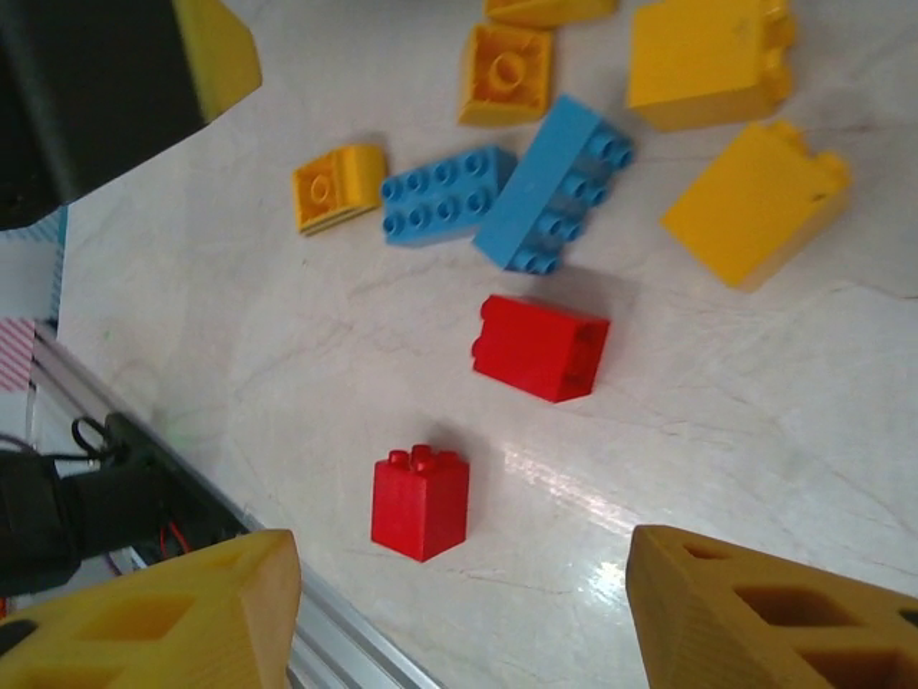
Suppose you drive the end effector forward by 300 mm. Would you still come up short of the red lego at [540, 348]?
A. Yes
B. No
B

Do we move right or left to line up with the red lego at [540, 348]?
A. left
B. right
B

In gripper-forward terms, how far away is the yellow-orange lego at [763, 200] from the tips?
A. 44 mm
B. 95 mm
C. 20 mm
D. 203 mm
B

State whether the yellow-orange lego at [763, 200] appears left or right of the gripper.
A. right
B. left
A

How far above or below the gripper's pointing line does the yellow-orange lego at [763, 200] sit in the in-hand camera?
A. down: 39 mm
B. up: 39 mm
B

